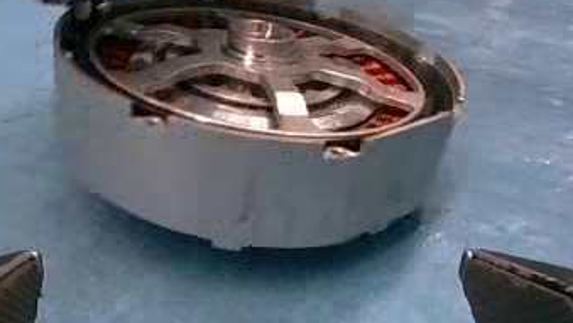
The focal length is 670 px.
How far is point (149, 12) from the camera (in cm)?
18.7
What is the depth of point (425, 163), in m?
0.142
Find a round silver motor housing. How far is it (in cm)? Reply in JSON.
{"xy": [286, 181], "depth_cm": 12.6}
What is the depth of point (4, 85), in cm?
23.1
